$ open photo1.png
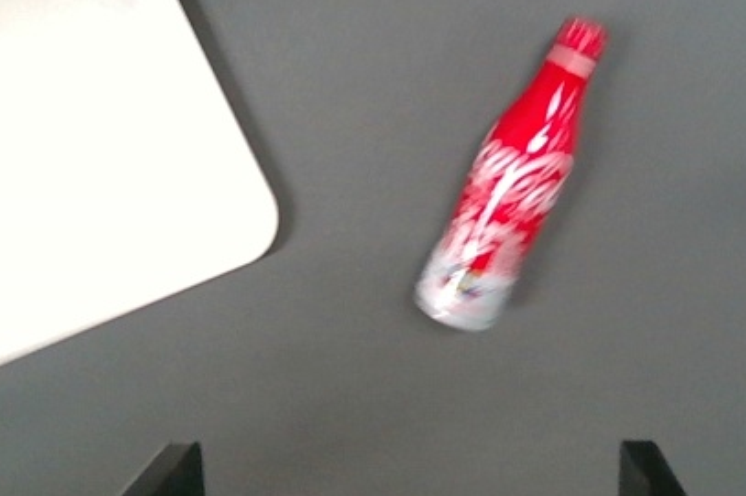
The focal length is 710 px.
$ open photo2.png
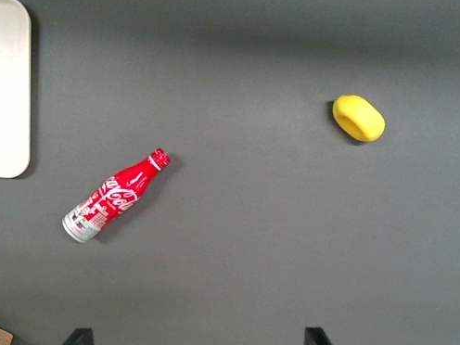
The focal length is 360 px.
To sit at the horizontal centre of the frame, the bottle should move right.
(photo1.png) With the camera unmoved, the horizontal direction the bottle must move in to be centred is left.
